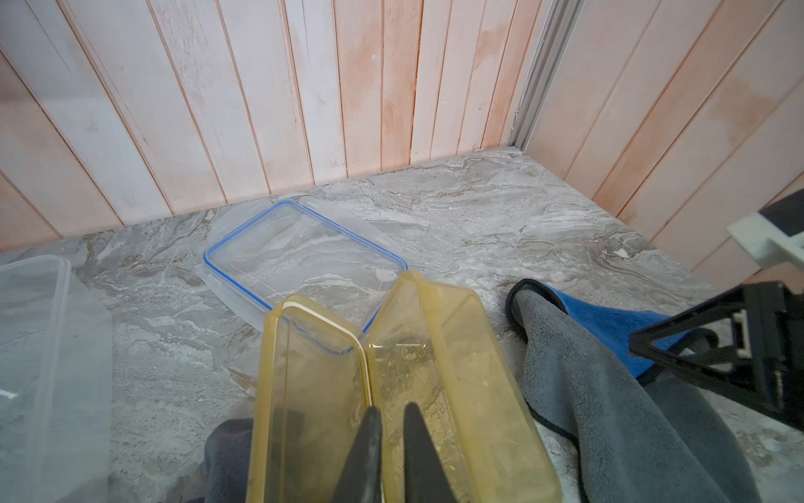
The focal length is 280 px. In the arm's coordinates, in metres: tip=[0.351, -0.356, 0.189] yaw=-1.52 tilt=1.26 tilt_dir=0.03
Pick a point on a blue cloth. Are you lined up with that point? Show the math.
Blue cloth: at (609, 323)
Where the gripper would land if lowered straight down: (380, 498)
Offset right in the image ~ 0.249 m
Offset up in the image ~ 0.141 m
Image right, in the arm's axes = (cos(yaw), sin(yaw)) = (cos(-1.52), sin(-1.52)) = (0.051, -0.999)
Image up, in the arm's axes = (-sin(yaw), cos(yaw)) = (0.999, 0.051)
Move = offset right * image right + offset up * image up = 0.249 * (0.051, -0.999) + 0.141 * (0.999, 0.051) = (0.154, -0.242) m
Target = tip + move = (0.351, -0.356) + (0.154, -0.242) = (0.505, -0.598) m
Length of the move = sqrt(0.154**2 + (-0.242)**2) = 0.287 m
Lined up (within 0.02 m)? 0.287 >= 0.02, so no
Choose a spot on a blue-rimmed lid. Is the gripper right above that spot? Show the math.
Blue-rimmed lid: at (289, 252)
Where the gripper would land if lowered straight down: (380, 498)
Offset right in the image ~ -0.130 m
Offset up in the image ~ 0.239 m
Image right, in the arm's axes = (cos(yaw), sin(yaw)) = (cos(-1.52), sin(-1.52)) = (0.051, -0.999)
Image up, in the arm's axes = (-sin(yaw), cos(yaw)) = (0.999, 0.051)
Move = offset right * image right + offset up * image up = -0.130 * (0.051, -0.999) + 0.239 * (0.999, 0.051) = (0.232, 0.142) m
Target = tip + move = (0.351, -0.356) + (0.232, 0.142) = (0.583, -0.214) m
Length of the move = sqrt(0.232**2 + 0.142**2) = 0.272 m
Lined up (within 0.02 m)? 0.272 >= 0.02, so no
